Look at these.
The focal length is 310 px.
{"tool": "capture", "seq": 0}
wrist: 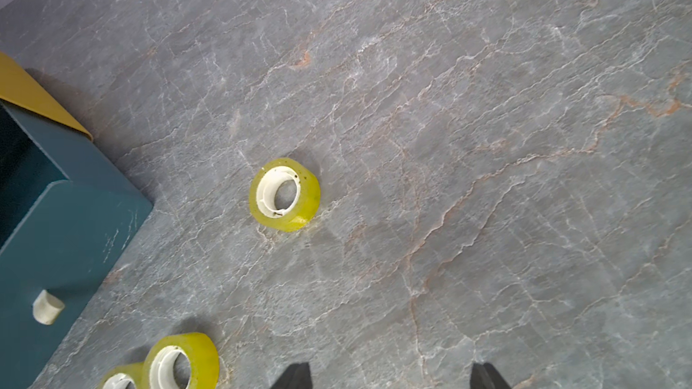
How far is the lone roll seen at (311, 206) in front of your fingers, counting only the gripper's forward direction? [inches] 5.3
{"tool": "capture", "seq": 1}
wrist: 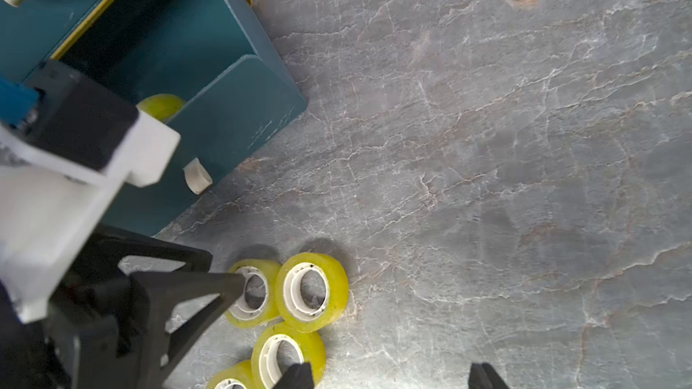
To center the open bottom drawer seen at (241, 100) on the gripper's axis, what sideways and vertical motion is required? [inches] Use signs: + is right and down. [-3.8, -2.3]
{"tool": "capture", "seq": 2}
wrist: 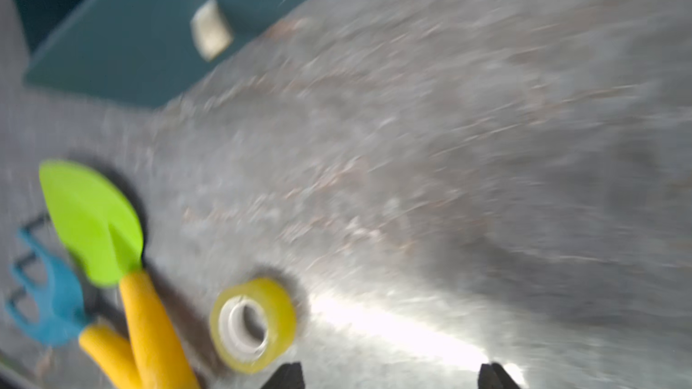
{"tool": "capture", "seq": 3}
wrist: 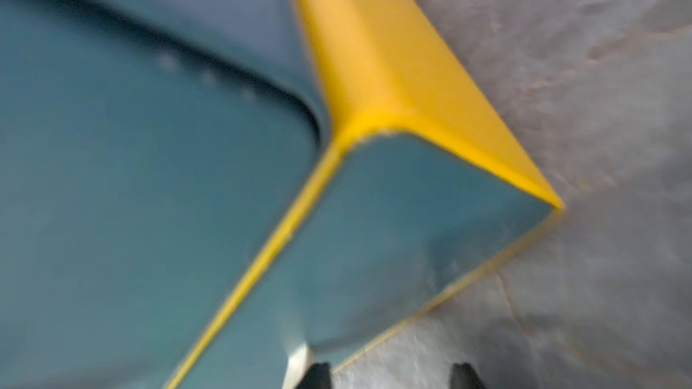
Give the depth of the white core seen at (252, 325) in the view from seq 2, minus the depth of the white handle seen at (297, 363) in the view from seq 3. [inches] 3.8
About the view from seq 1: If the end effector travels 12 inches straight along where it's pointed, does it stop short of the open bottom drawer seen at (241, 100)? no
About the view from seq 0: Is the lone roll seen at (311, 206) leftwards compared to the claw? yes
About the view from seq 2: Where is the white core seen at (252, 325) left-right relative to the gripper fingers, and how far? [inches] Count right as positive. -3.5
